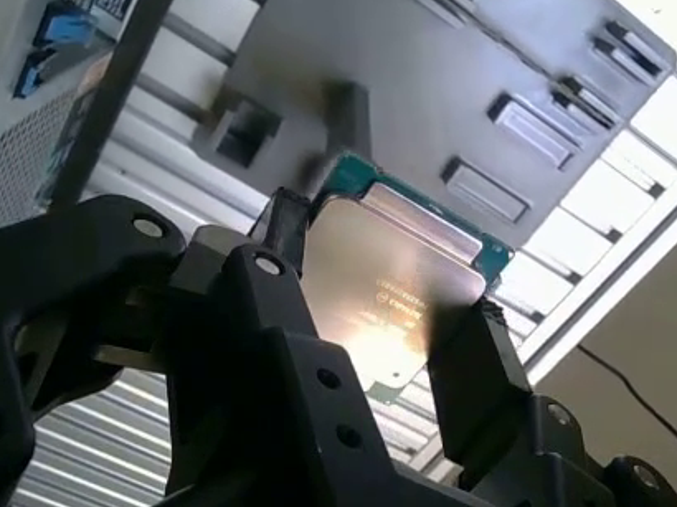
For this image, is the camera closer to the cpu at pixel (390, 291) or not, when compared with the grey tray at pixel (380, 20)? yes
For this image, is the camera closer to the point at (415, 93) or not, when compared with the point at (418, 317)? no
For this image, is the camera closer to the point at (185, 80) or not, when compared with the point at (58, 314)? no
